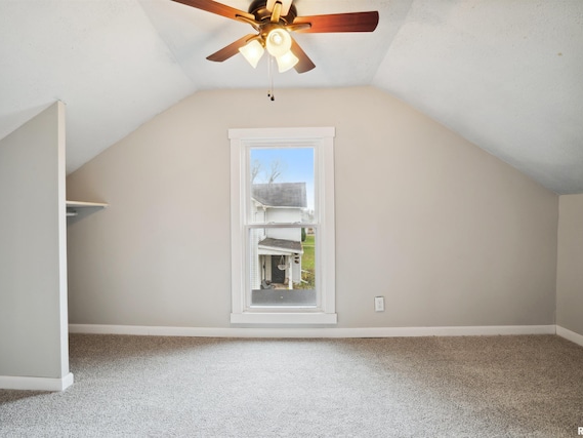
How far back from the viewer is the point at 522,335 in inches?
126

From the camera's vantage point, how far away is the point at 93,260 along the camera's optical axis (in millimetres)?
3271

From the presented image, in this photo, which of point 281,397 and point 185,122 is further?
point 185,122

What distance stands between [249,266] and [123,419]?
1.63 metres

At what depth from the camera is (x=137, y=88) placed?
2.68 m

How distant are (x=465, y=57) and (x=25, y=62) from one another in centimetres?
256

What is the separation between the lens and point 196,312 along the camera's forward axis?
3.24 m

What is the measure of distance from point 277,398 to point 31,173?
2.13 metres

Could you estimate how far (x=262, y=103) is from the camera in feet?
10.6

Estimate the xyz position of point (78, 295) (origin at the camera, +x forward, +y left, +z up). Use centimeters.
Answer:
(329, 204, -73)

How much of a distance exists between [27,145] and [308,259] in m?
2.35

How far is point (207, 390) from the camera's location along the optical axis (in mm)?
2258

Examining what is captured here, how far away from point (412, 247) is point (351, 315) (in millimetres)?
830

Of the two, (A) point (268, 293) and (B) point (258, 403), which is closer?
(B) point (258, 403)

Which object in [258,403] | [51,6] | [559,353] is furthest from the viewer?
[559,353]

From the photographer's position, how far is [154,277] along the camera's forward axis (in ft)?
10.7

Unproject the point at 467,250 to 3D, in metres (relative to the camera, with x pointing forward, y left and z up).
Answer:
(3.23, -1.60, -0.29)

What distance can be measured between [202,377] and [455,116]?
9.25 feet

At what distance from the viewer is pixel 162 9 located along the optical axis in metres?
2.03

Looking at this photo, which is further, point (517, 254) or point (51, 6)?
point (517, 254)

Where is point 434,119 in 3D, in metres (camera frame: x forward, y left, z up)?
(3.18, -1.29, 0.89)

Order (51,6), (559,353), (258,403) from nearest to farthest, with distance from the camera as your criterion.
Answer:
(51,6), (258,403), (559,353)

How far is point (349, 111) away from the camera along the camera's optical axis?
3216 mm
